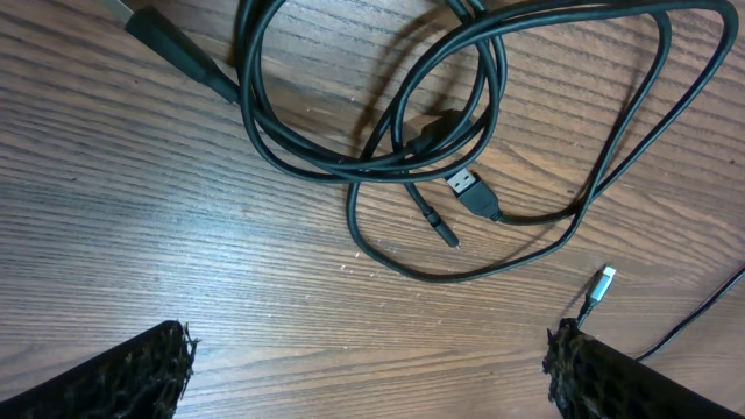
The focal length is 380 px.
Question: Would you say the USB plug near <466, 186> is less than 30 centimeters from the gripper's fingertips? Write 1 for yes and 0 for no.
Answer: 1

